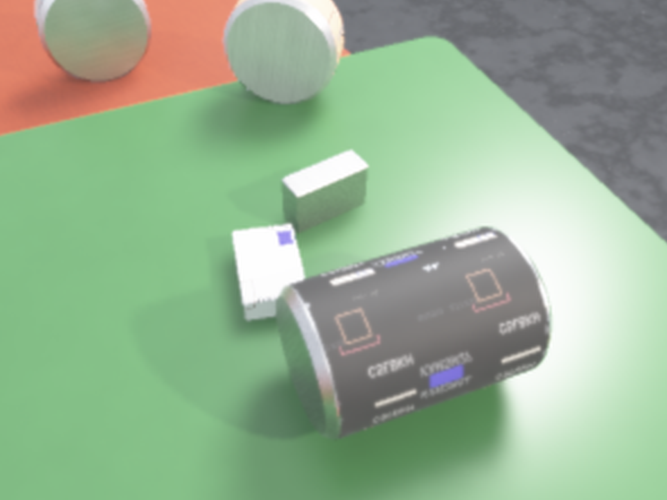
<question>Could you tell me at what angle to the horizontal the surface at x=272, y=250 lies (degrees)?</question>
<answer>0 deg.</answer>
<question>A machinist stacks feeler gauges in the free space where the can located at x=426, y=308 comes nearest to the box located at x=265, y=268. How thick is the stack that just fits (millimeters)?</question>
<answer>22 mm.</answer>
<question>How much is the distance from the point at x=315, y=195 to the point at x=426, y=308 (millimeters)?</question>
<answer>139 mm.</answer>
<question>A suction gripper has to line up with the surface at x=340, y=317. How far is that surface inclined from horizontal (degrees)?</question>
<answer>11 deg.</answer>
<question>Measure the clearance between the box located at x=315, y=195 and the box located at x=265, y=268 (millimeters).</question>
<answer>8 mm.</answer>
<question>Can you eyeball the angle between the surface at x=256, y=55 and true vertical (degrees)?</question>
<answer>0 deg.</answer>
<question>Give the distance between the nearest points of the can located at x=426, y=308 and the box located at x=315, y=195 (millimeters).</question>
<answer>78 mm.</answer>
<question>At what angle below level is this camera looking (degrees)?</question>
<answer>46 deg.</answer>
